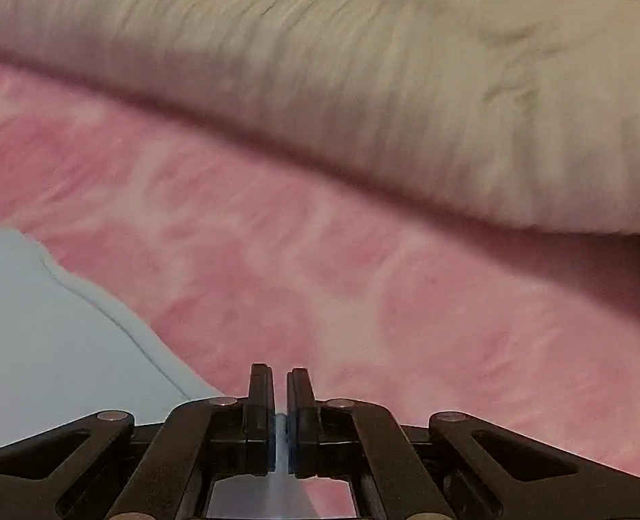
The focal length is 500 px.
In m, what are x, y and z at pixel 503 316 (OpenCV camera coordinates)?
(0.126, 0.038, 0.330)

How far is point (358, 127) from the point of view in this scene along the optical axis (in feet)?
1.164

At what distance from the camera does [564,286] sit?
0.368 metres

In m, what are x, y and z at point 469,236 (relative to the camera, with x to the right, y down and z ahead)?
(0.116, -0.018, 0.378)

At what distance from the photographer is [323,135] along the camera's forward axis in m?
0.366

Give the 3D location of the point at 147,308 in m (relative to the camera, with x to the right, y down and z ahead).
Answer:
(-0.092, 0.026, 0.260)

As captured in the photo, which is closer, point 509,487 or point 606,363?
point 509,487

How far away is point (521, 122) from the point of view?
1.095 ft

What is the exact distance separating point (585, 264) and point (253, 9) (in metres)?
0.344

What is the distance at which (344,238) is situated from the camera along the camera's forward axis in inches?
13.34

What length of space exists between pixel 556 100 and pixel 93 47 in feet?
1.229

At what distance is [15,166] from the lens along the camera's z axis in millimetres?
297

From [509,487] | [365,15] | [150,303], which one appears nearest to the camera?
[509,487]

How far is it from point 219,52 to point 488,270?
25.8 cm

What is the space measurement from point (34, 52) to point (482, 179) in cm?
39.6

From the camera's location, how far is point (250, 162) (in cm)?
36.6

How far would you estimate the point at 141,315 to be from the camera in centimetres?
25.6

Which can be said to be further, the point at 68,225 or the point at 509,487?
the point at 68,225

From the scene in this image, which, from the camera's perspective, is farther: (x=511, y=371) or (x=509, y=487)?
(x=511, y=371)

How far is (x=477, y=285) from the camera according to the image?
0.344 metres

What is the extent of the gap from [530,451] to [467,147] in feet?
0.944

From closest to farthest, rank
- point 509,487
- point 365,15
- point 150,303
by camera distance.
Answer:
point 509,487 → point 150,303 → point 365,15

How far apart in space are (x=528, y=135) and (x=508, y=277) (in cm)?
10.4
